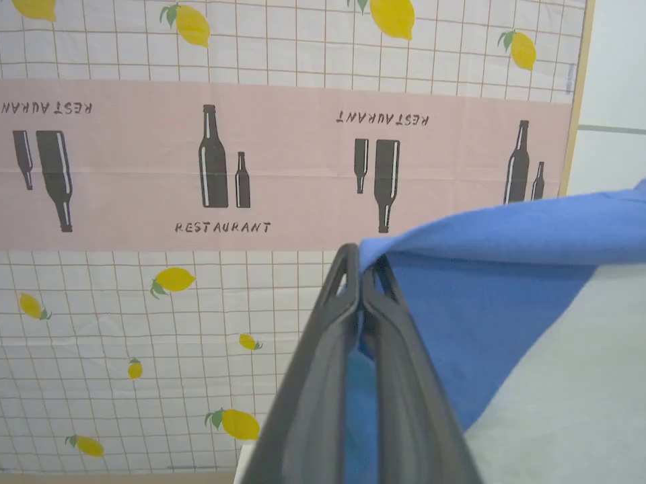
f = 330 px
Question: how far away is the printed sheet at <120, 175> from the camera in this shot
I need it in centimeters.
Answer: 61

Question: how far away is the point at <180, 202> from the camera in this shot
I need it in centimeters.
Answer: 63

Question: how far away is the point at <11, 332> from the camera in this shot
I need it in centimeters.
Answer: 68

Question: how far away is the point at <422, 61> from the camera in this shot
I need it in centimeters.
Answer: 59

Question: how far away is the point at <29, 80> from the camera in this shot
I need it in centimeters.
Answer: 56

